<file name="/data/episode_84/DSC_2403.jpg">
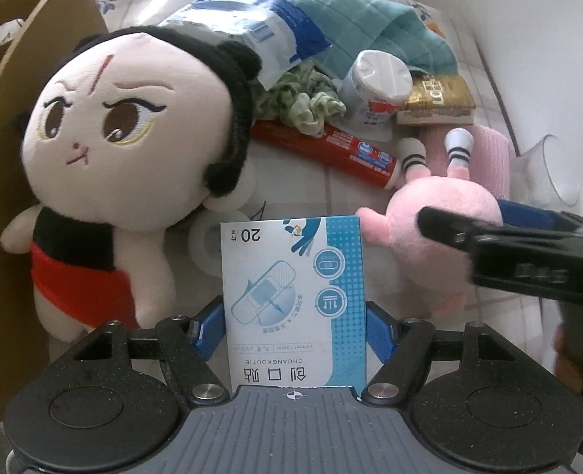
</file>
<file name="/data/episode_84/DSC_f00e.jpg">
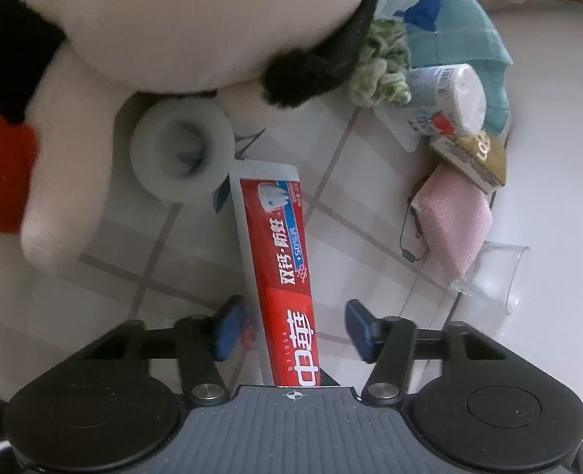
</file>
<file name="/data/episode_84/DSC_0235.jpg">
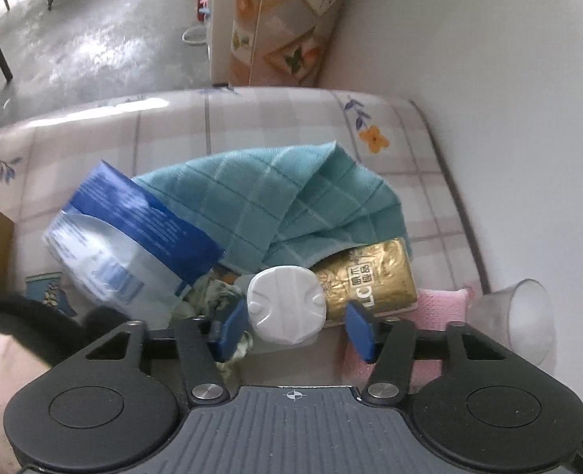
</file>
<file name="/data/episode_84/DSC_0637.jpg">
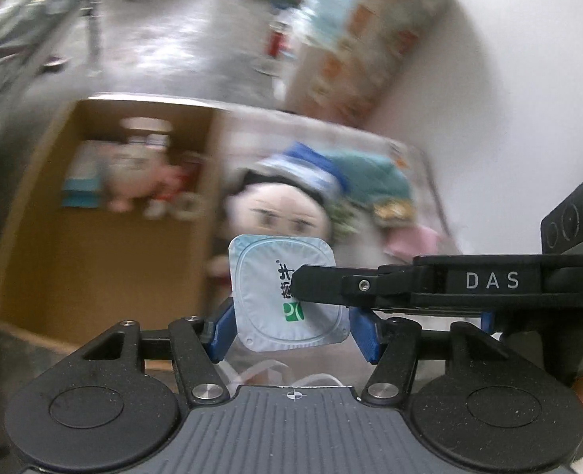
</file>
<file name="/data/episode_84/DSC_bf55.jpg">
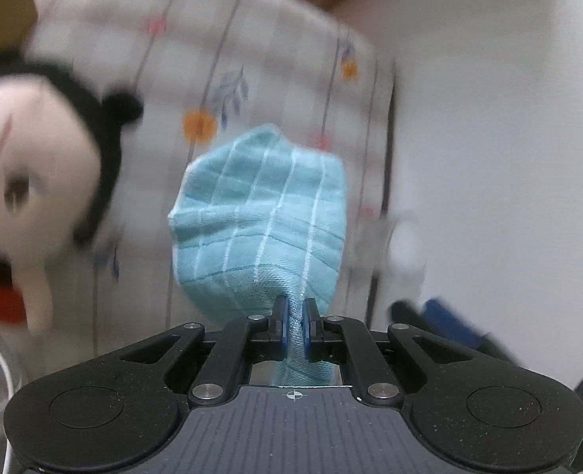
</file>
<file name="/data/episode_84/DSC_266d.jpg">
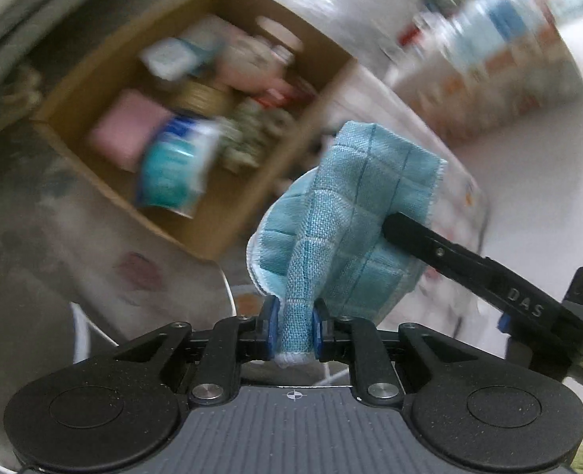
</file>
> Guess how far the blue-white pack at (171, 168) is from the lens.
32.7cm
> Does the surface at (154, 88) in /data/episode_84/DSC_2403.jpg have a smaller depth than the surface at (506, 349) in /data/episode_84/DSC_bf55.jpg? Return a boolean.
true
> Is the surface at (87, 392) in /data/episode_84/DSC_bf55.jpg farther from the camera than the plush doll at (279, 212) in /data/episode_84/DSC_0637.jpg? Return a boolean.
false
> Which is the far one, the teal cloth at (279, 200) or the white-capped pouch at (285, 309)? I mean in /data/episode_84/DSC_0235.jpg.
the teal cloth
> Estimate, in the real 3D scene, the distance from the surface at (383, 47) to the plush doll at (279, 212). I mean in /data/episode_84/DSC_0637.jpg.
56.6cm
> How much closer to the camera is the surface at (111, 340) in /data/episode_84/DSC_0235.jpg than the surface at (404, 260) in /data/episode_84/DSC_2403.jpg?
10.8cm
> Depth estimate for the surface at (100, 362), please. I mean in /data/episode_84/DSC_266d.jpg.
6.3cm
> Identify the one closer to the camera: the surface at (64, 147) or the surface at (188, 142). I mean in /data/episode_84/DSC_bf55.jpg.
the surface at (64, 147)
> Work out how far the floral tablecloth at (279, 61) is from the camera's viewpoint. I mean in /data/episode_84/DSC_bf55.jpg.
29.4cm
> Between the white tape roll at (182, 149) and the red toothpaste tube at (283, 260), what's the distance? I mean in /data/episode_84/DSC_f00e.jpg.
6.8cm
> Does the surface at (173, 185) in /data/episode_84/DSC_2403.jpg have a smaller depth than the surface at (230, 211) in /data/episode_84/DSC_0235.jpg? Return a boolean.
true
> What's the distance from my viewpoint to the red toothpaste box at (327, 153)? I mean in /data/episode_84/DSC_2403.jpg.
21.3cm
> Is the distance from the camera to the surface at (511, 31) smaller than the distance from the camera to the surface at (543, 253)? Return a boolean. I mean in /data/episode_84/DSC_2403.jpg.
false
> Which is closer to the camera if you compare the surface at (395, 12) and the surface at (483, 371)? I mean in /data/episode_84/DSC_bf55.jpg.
the surface at (483, 371)
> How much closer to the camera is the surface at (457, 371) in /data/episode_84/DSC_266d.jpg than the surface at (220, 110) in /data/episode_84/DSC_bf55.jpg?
20.8cm
